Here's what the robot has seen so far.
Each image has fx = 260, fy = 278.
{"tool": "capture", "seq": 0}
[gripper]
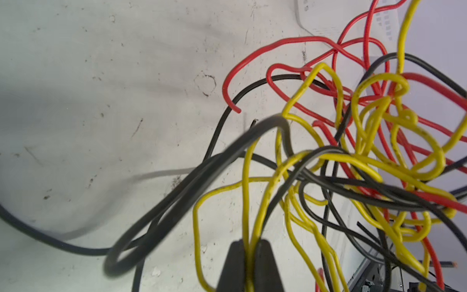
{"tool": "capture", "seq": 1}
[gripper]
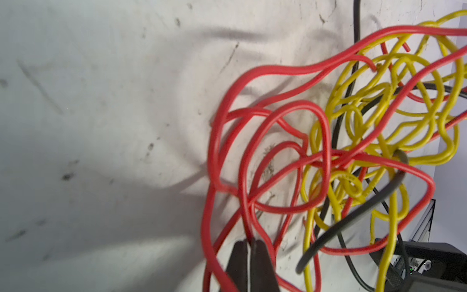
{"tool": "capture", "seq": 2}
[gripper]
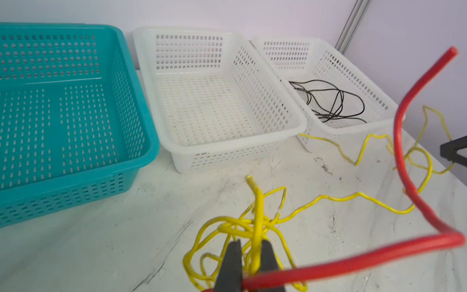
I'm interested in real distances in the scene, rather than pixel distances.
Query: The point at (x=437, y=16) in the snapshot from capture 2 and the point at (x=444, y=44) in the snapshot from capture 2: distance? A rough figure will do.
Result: The straight-line distance between the point at (x=437, y=16) in the snapshot from capture 2 and the point at (x=444, y=44) in the snapshot from capture 2 is 75 mm.
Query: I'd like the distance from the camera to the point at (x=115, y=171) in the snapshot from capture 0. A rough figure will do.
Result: From the look of it, the point at (x=115, y=171) in the snapshot from capture 0 is 163 mm from the camera.
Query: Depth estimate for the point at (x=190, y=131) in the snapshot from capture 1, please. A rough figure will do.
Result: From the lens, the point at (x=190, y=131) in the snapshot from capture 1 is about 86 mm away.
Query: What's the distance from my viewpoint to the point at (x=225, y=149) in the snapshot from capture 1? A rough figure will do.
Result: From where the picture was taken, the point at (x=225, y=149) in the snapshot from capture 1 is about 98 mm away.
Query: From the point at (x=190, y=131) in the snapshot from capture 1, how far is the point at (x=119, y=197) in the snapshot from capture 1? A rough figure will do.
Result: The point at (x=190, y=131) in the snapshot from capture 1 and the point at (x=119, y=197) in the snapshot from capture 1 sit about 26 mm from each other.
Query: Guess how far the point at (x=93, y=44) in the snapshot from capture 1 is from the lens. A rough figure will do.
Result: The point at (x=93, y=44) in the snapshot from capture 1 appears at a camera distance of 60 mm.
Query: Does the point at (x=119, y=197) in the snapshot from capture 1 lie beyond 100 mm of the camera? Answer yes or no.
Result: no
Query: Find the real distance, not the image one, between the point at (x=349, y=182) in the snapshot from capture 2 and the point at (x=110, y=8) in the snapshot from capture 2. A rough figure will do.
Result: From the point at (x=349, y=182) in the snapshot from capture 2 to the point at (x=110, y=8) in the snapshot from capture 2 it is 604 mm.
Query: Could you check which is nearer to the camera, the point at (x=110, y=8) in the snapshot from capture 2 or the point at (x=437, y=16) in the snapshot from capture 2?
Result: Looking at the point at (x=110, y=8) in the snapshot from capture 2 and the point at (x=437, y=16) in the snapshot from capture 2, what sits nearer the lens is the point at (x=110, y=8) in the snapshot from capture 2.
